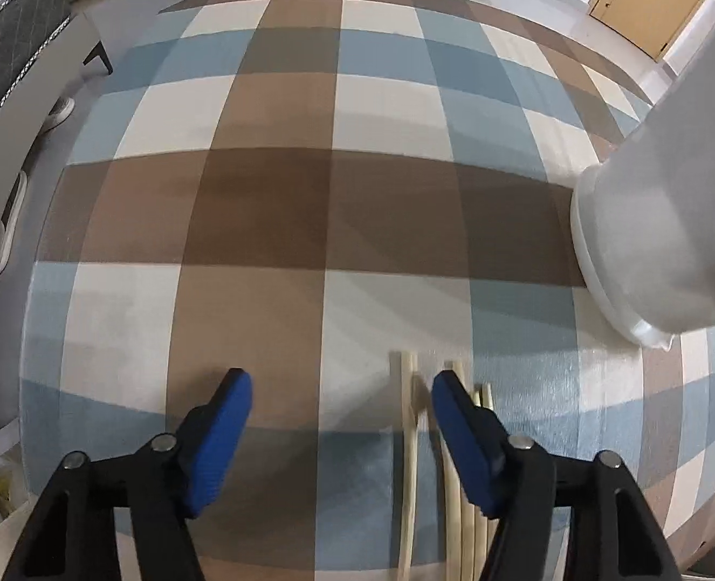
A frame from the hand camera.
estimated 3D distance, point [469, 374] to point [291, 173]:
11.9 centimetres
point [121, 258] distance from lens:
12.6 centimetres
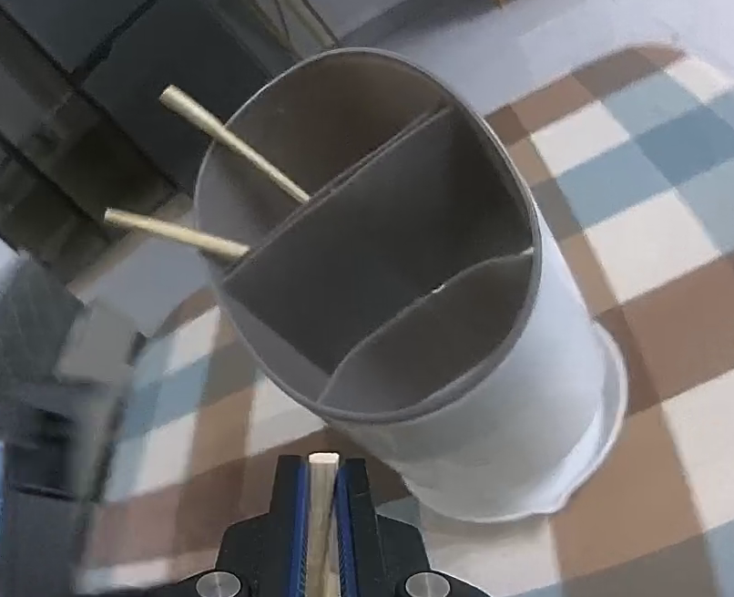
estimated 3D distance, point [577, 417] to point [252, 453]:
23.1 centimetres
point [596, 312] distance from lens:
27.7 centimetres
